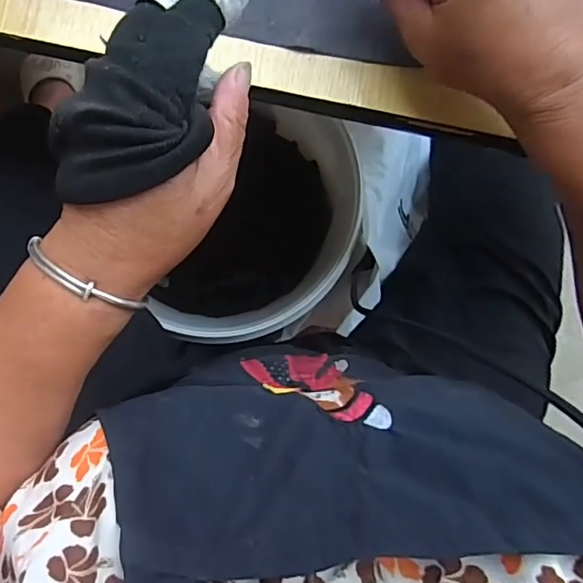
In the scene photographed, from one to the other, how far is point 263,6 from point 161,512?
26.9cm

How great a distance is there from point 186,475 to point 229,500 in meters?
0.020

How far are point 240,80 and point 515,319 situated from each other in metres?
0.368

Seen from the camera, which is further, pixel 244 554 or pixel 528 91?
pixel 528 91

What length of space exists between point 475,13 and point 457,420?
0.187 m

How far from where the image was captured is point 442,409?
0.924 ft

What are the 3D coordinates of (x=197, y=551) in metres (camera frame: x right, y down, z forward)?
(-0.036, 0.089, 0.190)

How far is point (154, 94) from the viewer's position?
0.184 m

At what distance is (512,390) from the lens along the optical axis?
1.586 ft

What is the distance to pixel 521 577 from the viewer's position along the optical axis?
21.4 centimetres

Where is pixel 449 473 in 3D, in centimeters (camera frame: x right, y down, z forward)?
(6.2, 7.4, 24.7)

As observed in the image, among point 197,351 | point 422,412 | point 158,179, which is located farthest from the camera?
point 197,351

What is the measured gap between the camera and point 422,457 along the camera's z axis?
256mm

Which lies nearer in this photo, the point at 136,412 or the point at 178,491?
the point at 178,491

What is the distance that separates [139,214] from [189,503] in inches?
4.52

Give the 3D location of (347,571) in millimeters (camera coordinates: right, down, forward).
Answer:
(17, 105, 221)

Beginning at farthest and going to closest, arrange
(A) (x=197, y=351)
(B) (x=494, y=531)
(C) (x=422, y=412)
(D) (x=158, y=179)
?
(A) (x=197, y=351)
(C) (x=422, y=412)
(B) (x=494, y=531)
(D) (x=158, y=179)

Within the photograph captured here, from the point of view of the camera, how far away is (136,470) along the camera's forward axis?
0.715ft

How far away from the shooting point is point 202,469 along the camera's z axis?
0.741ft

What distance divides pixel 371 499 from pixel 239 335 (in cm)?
26.6

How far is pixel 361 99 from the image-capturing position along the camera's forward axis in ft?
0.983

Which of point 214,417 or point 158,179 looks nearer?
point 158,179

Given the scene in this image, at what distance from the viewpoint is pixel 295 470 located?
0.779 feet
